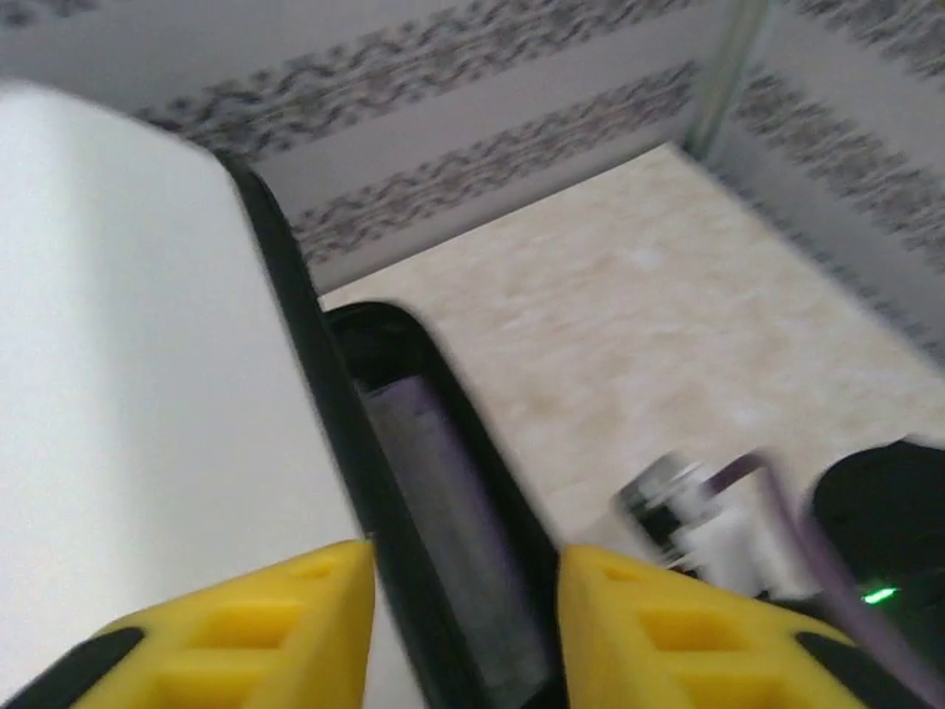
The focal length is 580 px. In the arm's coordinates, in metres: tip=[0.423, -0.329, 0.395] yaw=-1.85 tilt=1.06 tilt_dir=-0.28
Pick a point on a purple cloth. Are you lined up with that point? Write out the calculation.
Purple cloth: at (443, 489)
Where the gripper would land if it went straight down: below the image
Offset right in the image ≈ -0.013 m
Offset up in the image ≈ 0.126 m
Image right, in the arm's axes = (cos(yaw), sin(yaw)) = (cos(-1.85), sin(-1.85)) = (-0.276, -0.961)
Image up, in the arm's axes = (-sin(yaw), cos(yaw)) = (0.961, -0.276)
Move = offset right × image right + offset up × image up = -0.013 × (-0.276, -0.961) + 0.126 × (0.961, -0.276) = (0.125, -0.022) m
Target = tip + move = (0.423, -0.329) + (0.125, -0.022) = (0.548, -0.351) m
Length of the move = √(0.125² + (-0.022)²) = 0.127 m
Lined up (within 0.02 m)? 0.127 ≥ 0.02, so no
